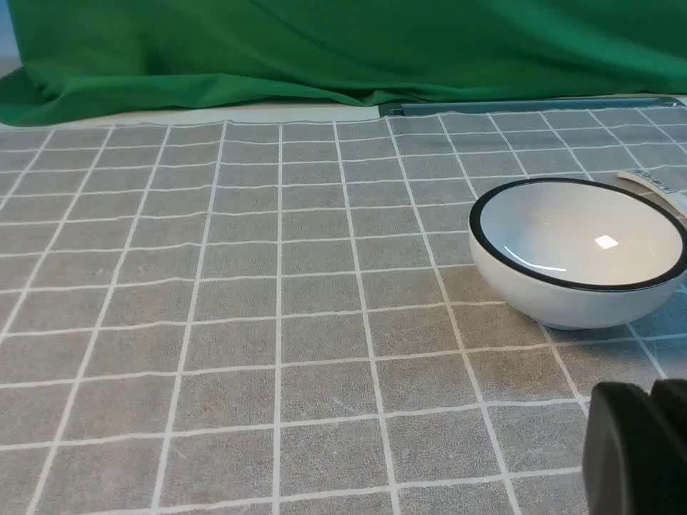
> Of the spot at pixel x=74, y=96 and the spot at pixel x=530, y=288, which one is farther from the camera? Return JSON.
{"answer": "spot at pixel x=74, y=96"}
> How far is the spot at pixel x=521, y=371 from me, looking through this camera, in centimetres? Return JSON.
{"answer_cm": 32.5}
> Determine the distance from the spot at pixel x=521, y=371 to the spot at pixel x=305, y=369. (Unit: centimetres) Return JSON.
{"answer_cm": 11.0}
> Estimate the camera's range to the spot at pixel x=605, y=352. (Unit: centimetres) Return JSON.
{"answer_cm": 33.3}
